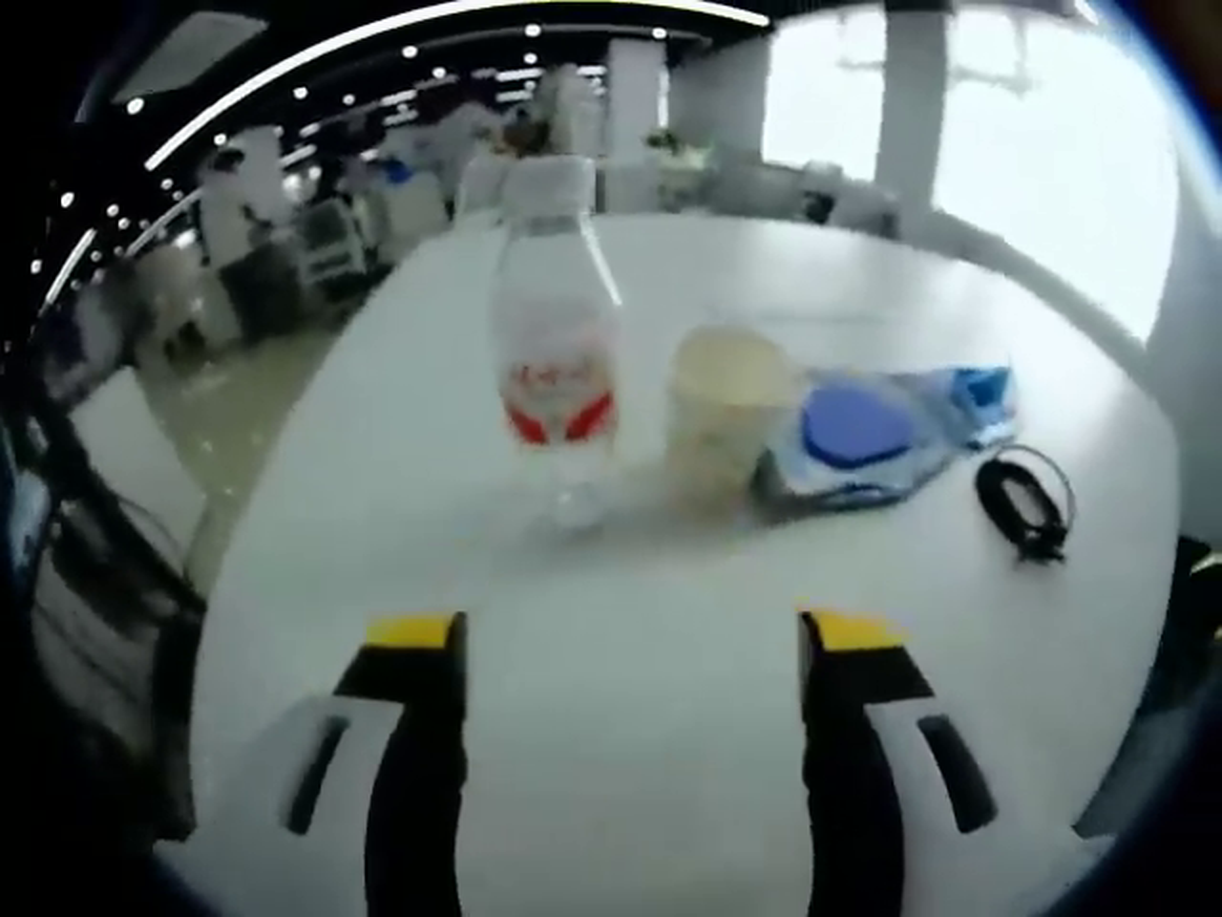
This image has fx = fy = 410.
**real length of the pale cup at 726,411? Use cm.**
9.2 centimeters.

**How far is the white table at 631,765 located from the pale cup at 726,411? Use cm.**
15.8 centimeters.

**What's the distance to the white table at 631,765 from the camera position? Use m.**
0.127 meters.

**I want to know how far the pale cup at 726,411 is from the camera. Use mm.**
176 millimeters.

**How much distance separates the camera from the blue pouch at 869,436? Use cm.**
25.3 centimeters.

